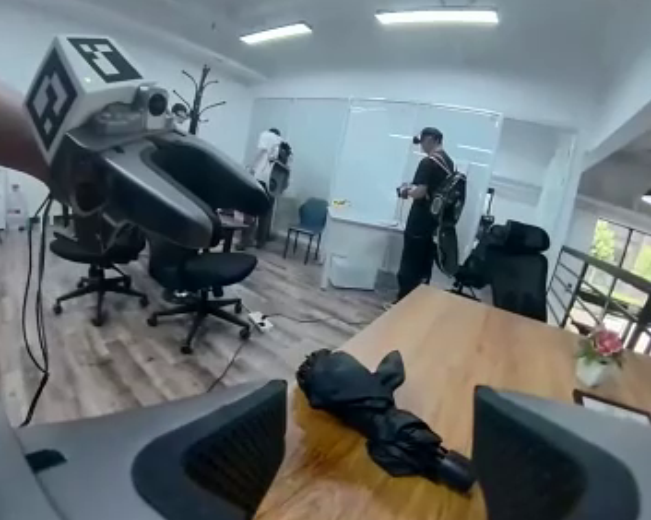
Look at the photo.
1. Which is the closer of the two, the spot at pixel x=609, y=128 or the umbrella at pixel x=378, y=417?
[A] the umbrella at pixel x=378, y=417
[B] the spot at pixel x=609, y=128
A
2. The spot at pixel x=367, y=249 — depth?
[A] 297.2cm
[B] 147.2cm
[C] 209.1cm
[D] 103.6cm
A
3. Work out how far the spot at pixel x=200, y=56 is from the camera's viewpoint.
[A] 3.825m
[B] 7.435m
A
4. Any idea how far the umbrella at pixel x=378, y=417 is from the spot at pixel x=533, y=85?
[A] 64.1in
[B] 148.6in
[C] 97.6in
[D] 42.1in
B
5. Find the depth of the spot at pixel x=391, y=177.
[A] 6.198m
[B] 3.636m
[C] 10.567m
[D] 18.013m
B
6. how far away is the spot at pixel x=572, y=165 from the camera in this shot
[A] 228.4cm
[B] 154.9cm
A
